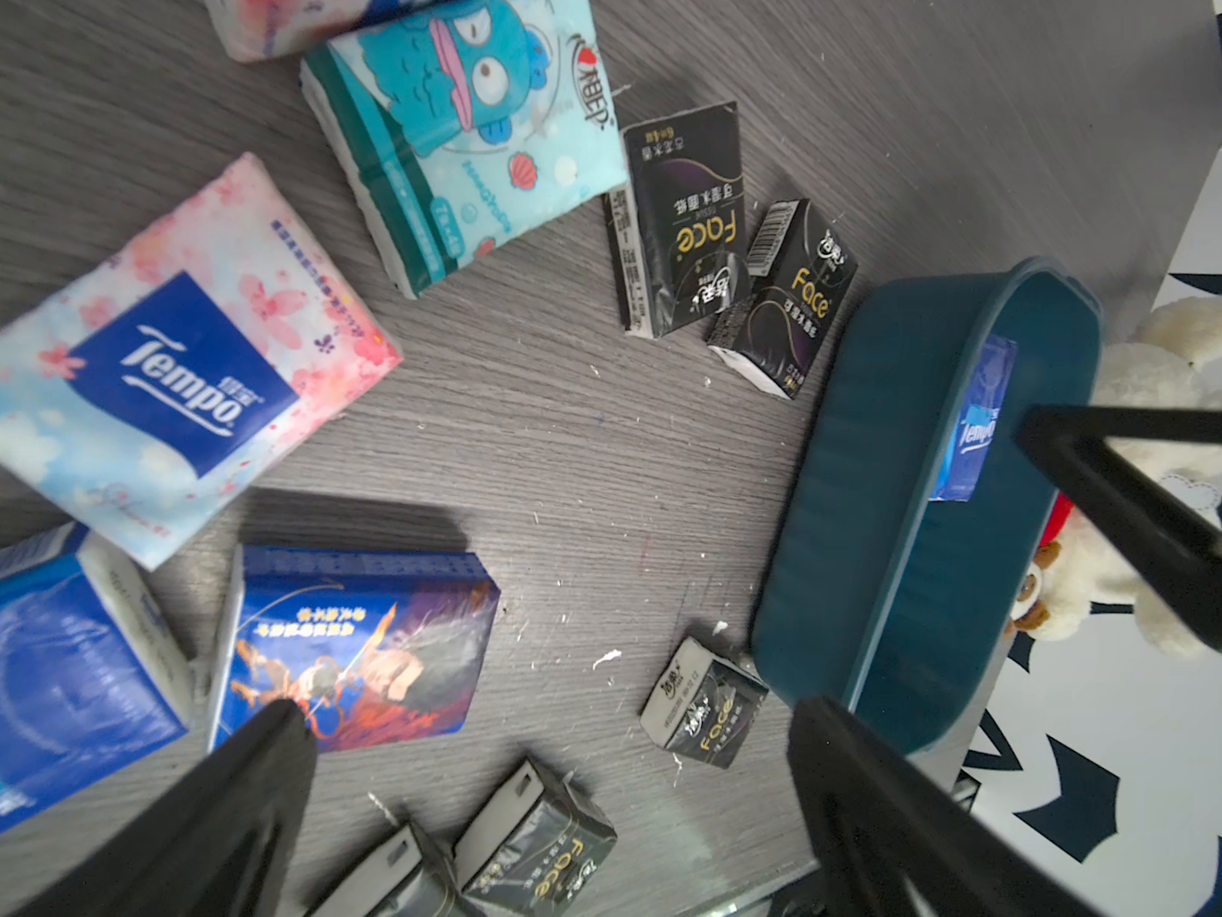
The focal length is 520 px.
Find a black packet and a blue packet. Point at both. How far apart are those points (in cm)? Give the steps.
Black packet: at (679, 227), depth: about 17.0 cm
Blue packet: at (972, 436), depth: about 23.0 cm
Gap across the image: about 16.0 cm
Depth gap = 23.0 - 17.0 = 6.0 cm
Total distance = sqrt(gap across the image^2 + depth gap^2) = sqrt(16.0^2 + 6.0^2) = 17.1 cm
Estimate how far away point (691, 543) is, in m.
0.249
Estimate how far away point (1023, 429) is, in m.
0.183
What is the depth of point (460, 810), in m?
0.217
